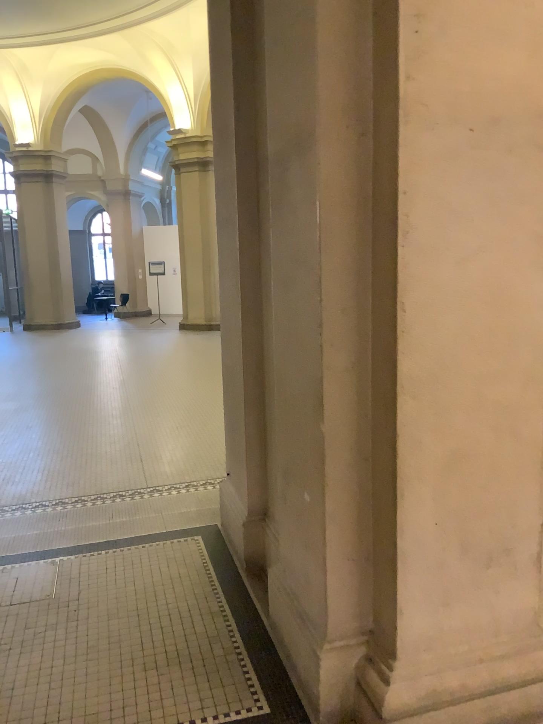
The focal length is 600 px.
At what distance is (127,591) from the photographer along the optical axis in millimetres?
2871

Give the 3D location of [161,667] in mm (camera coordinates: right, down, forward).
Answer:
(-421, 1209, 2318)

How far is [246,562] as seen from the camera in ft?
10.0

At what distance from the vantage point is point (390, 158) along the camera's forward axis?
181 centimetres

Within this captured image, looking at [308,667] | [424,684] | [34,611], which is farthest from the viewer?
[34,611]

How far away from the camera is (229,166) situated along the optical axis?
9.64 ft

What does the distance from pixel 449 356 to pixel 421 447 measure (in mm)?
291

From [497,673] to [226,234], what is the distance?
216cm

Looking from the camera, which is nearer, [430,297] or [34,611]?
[430,297]

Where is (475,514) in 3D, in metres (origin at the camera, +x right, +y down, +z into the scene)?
(0.66, 0.52, 1.94)

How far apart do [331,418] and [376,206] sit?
2.26ft

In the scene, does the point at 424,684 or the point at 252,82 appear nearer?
the point at 424,684

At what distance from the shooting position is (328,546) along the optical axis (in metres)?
2.02

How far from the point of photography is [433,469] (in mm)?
1874

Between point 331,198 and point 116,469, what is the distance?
3.25m

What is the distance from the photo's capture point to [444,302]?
1802 mm

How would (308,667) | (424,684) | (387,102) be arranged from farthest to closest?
1. (308,667)
2. (424,684)
3. (387,102)

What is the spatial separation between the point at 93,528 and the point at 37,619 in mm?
928

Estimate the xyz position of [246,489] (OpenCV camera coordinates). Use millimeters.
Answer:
(-126, 700, 3113)

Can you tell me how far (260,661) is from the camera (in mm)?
2338

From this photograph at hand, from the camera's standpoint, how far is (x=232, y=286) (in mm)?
2922

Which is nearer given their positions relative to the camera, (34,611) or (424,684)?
(424,684)

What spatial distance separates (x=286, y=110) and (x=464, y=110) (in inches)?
24.5
